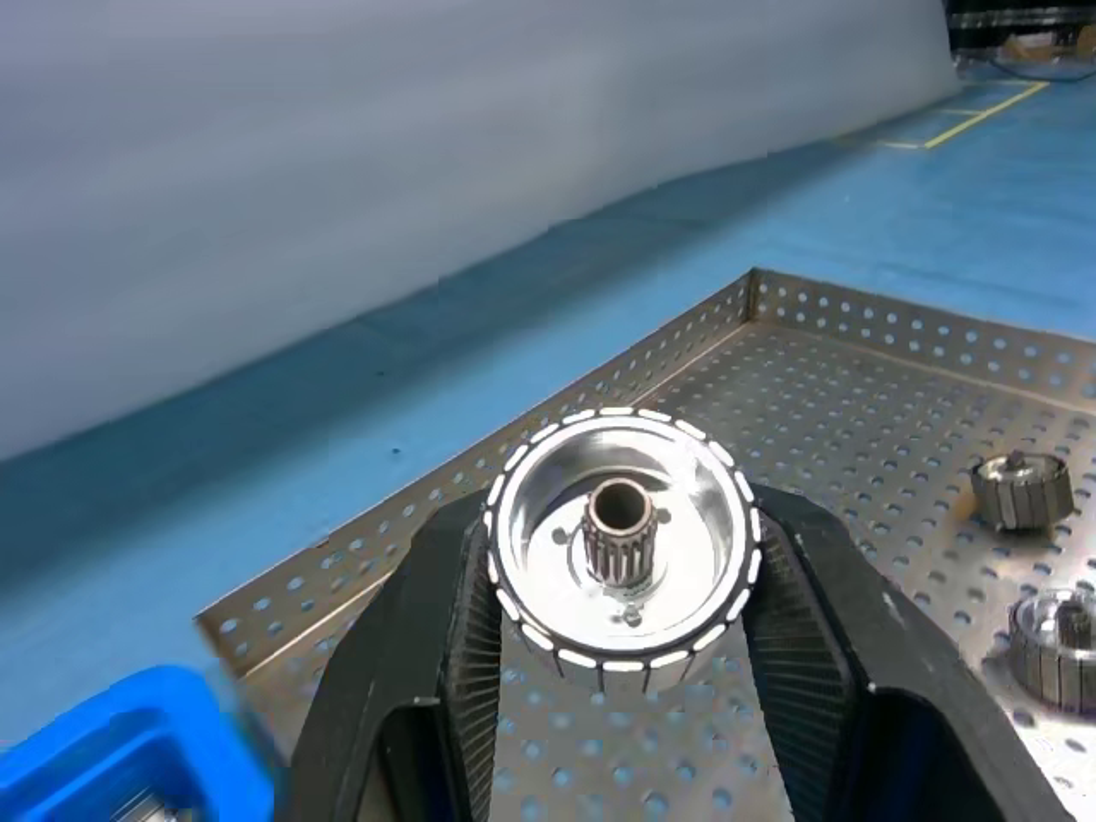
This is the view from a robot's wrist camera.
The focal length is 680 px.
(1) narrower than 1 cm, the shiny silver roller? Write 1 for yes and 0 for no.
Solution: 0
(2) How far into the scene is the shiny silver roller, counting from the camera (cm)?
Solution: 8.2
